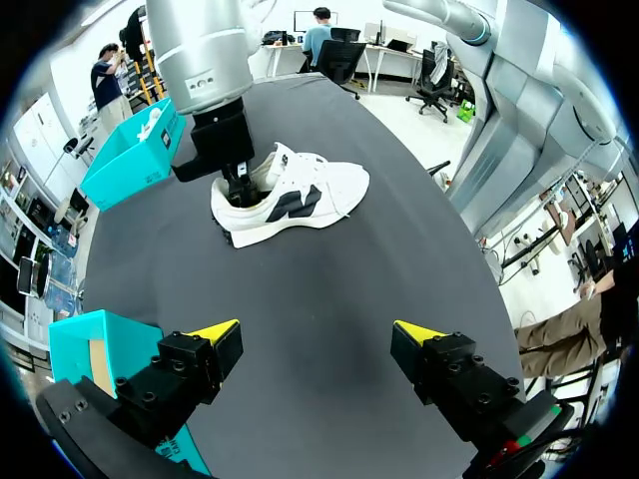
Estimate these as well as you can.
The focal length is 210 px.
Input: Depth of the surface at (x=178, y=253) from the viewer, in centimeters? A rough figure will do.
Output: Depth: 35 cm.
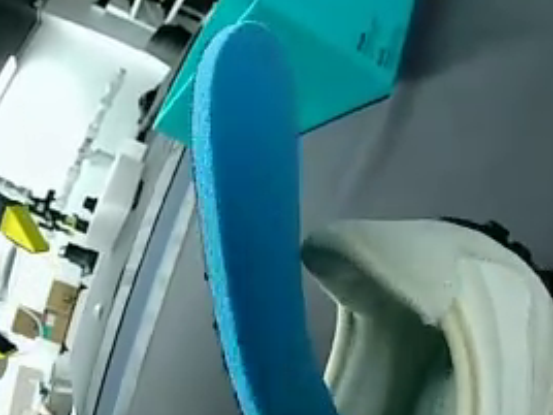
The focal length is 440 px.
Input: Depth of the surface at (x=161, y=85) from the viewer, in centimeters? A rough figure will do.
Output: Depth: 413 cm.
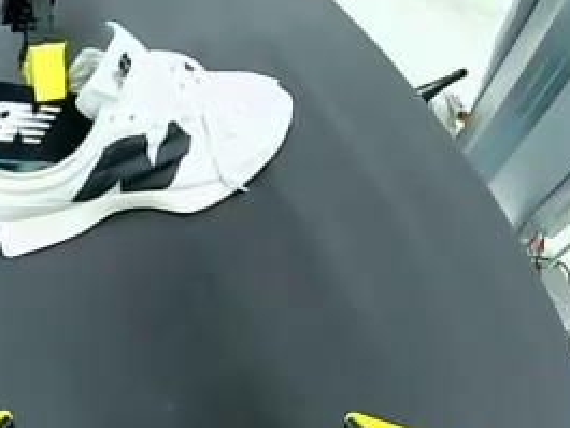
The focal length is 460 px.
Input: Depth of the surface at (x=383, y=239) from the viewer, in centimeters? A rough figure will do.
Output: Depth: 40 cm.
